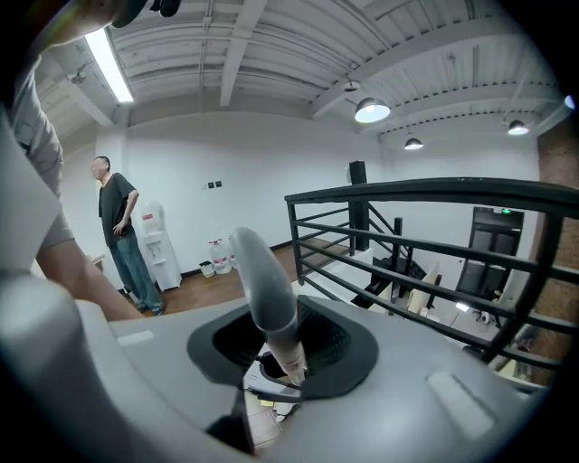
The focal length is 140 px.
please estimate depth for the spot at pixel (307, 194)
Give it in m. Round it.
0.9

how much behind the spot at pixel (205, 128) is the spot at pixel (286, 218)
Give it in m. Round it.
1.0

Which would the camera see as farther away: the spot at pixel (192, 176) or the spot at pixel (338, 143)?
spot at pixel (338, 143)

